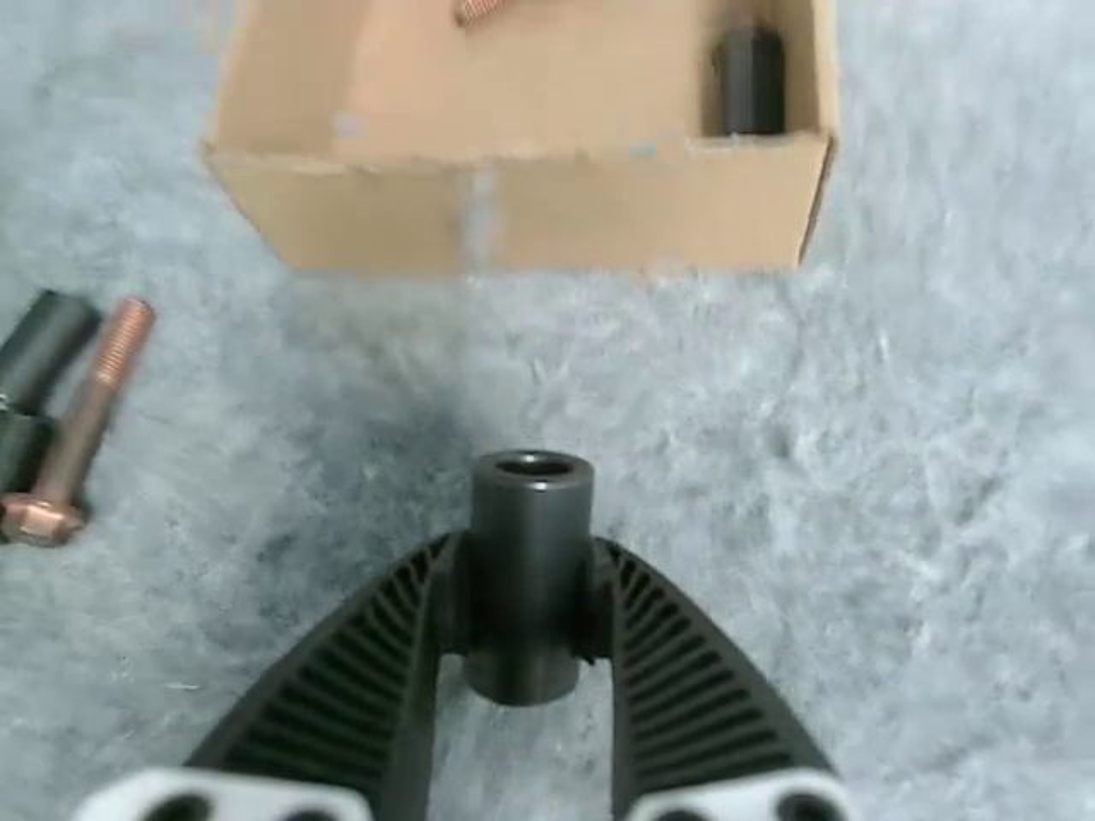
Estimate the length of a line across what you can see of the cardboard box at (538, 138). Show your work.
Actual size ~ 14.6 cm
Edge pixels: (209, 138), (837, 138)
Size in pixels = 837 - 209 = 628 px
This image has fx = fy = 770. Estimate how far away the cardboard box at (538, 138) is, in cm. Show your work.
Distance = focal length * actual size / size in pixels = 770 * 14.6 / 628 = 17.9 cm
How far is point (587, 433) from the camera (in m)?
0.200
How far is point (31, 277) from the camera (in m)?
0.245
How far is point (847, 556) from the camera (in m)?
0.179
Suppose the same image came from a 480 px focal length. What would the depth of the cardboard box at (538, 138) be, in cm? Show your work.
Distance = focal length * actual size / size in pixels = 480 * 14.6 / 628 = 11.2 cm
